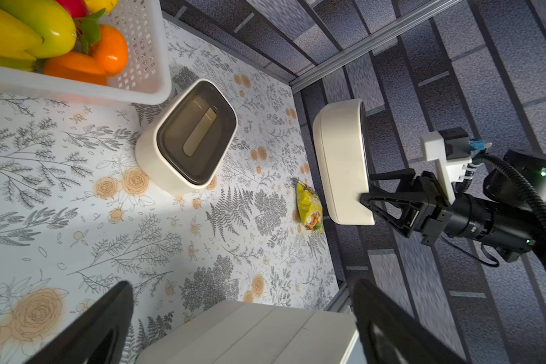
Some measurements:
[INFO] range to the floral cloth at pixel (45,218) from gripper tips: 10.9 inches
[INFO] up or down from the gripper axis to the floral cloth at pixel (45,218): down
